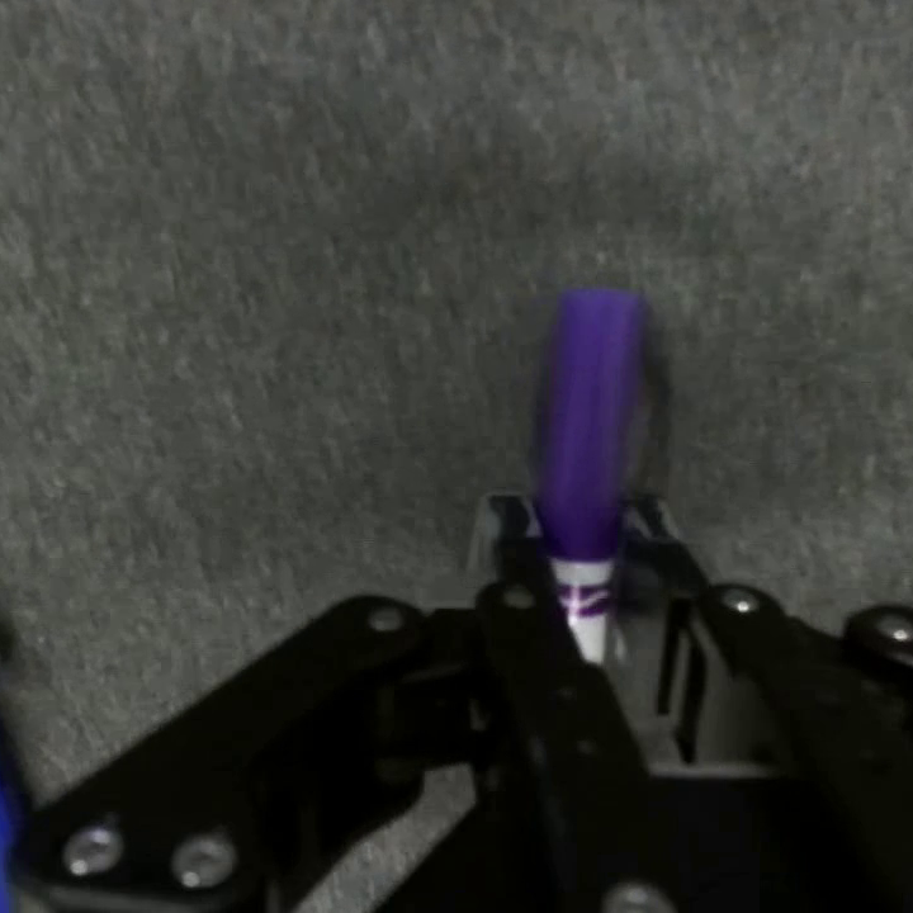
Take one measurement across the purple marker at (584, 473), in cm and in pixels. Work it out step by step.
Real size ≈ 1.4 cm
Edges: (540, 469), (623, 478)
Size in pixels = √((623 - 540)² + (478 - 469)²) = 83 px
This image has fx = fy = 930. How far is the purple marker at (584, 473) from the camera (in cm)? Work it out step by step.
Distance from the camera = focal length · real size / size in pixels = 930 · 1.4 / 83 = 15.7 cm
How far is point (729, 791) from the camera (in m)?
0.093
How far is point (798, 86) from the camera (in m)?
0.154
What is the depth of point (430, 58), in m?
0.153
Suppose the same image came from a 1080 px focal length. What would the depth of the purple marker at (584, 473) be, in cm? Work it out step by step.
Distance from the camera = focal length · real size / size in pixels = 1080 · 1.4 / 83 = 18.2 cm
